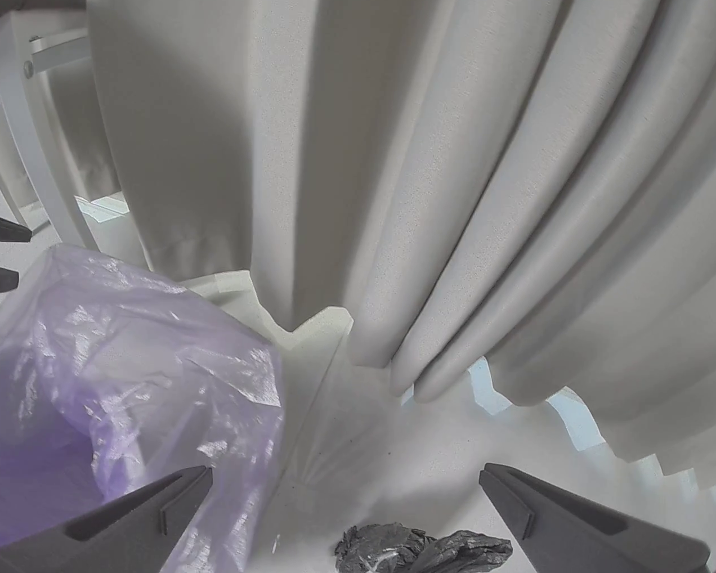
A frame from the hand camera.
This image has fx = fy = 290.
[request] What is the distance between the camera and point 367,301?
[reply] Roughly 0.33 metres
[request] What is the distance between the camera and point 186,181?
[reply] Roughly 0.32 metres
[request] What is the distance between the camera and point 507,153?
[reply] Roughly 0.17 metres
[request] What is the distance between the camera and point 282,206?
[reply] Roughly 0.27 metres
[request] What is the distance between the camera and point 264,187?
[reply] Roughly 0.29 metres
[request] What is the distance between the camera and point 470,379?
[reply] Roughly 0.45 metres
